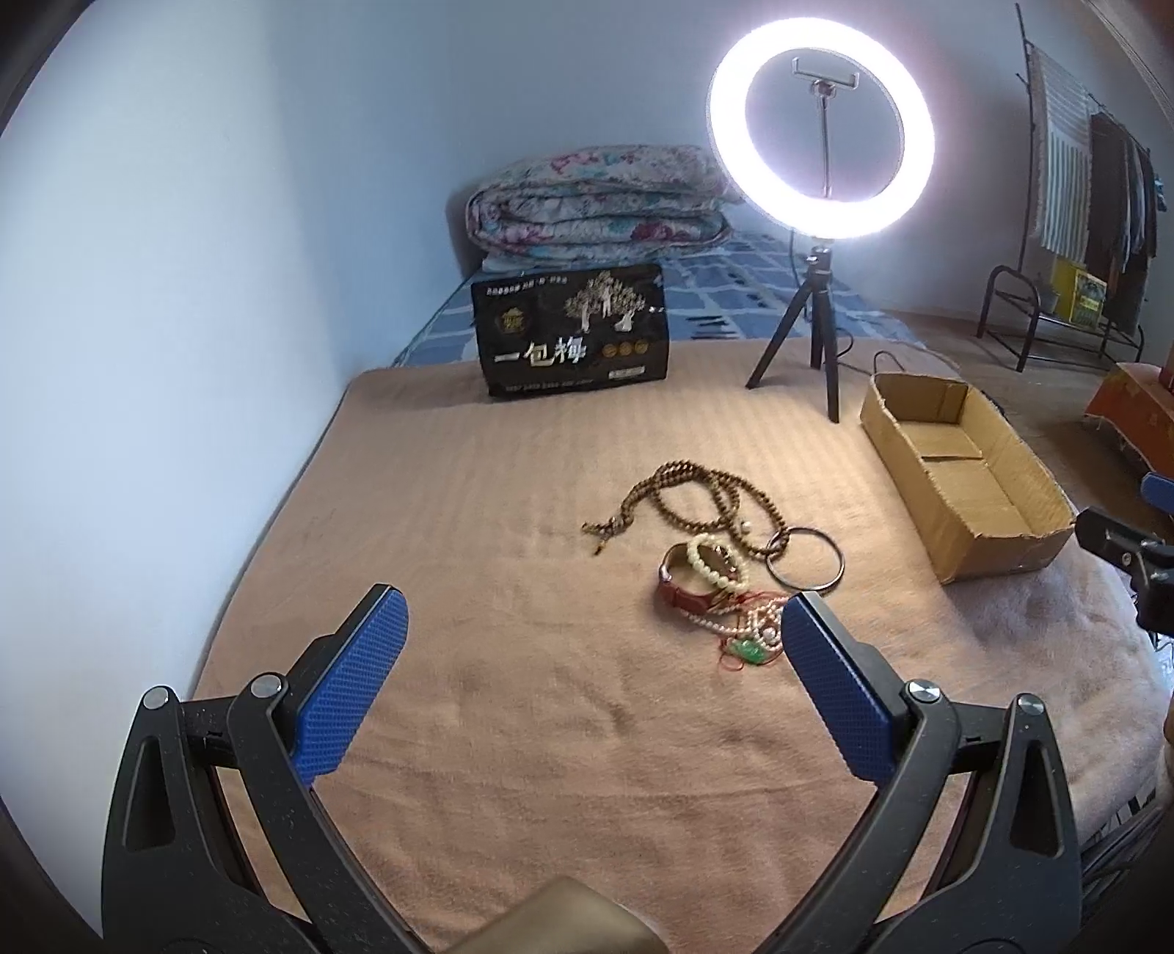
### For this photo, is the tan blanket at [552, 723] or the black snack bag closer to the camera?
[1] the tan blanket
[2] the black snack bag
[1] the tan blanket

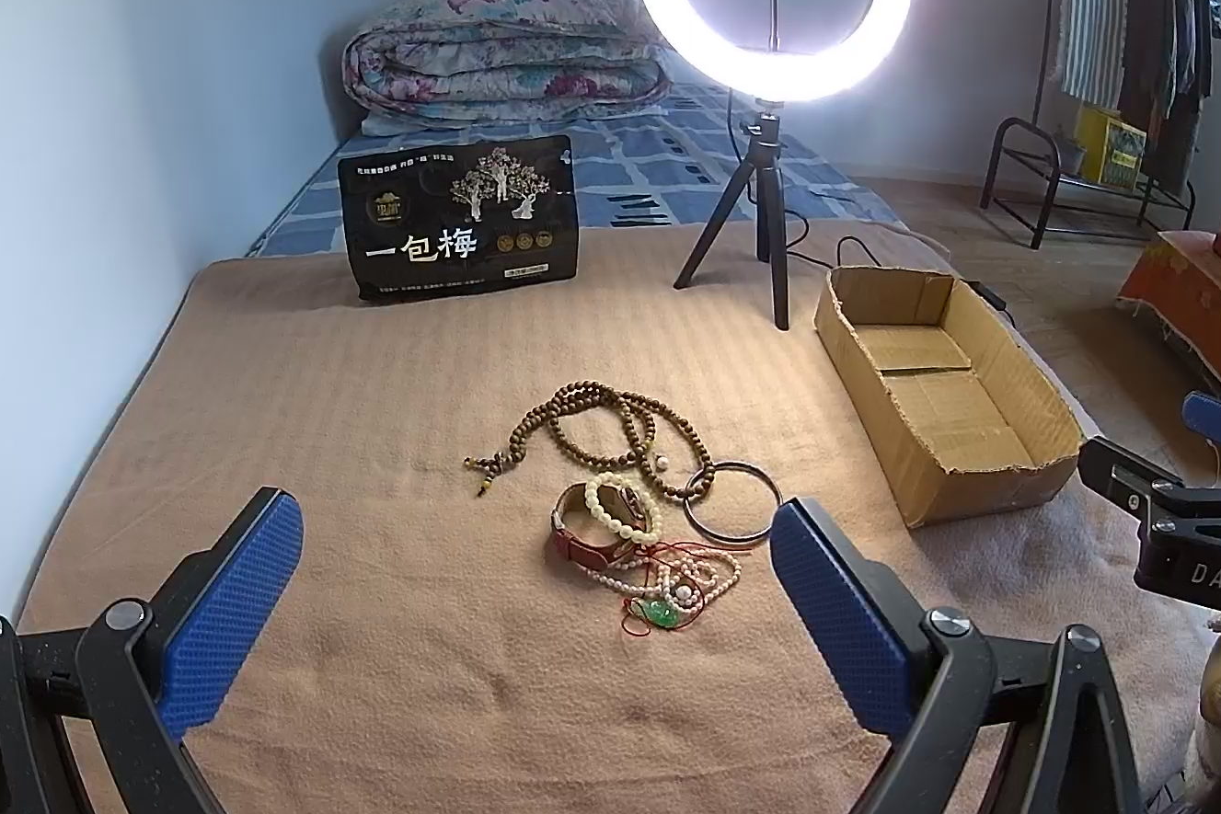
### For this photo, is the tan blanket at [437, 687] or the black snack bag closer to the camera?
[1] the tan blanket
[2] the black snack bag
[1] the tan blanket

